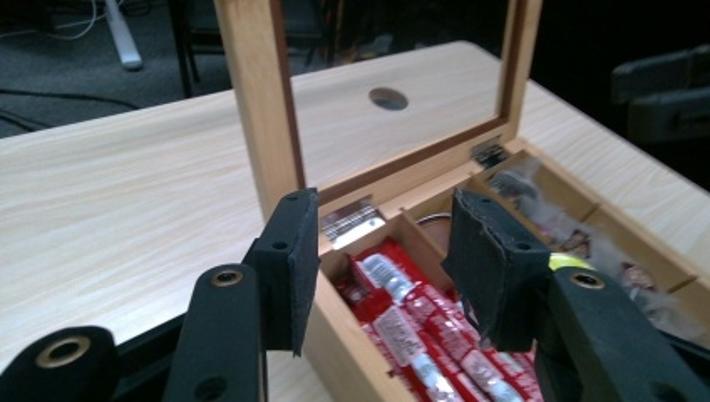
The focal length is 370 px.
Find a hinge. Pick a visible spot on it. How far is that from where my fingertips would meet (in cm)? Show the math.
Where the fingertips would meet: pixel (386, 225), depth ≈ 11.4 cm
Hinge: pixel (355, 220), depth ≈ 21.6 cm
Forward = object depth − fingertip depth = 21.6 − 11.4 = 10.2 cm
Right of the fingertips ≈ -0.9 cm
Down from the fingertips ≈ 0.4 cm
Straight-line distance = √(forward² + right² + down²) = √(10.2² + (-0.9)² + 0.4²) = 10.2 cm
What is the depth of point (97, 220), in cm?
26.8
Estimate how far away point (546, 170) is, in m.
0.286
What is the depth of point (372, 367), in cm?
16.1
